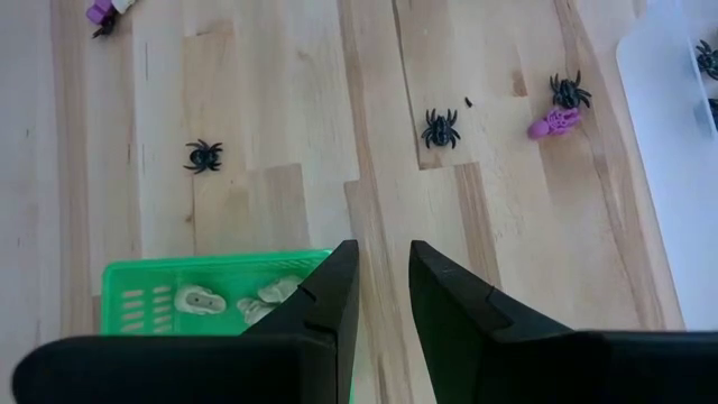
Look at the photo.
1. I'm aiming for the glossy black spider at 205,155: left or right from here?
Left
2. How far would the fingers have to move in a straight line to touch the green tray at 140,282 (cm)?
20.4 centimetres
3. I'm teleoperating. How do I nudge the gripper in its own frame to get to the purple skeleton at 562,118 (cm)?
13.4 centimetres right, 2.0 centimetres up, 16.0 centimetres forward
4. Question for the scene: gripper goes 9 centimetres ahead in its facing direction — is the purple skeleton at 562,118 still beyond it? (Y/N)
Y
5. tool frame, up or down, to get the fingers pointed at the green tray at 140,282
Down
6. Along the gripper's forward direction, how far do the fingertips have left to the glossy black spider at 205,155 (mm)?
182 millimetres
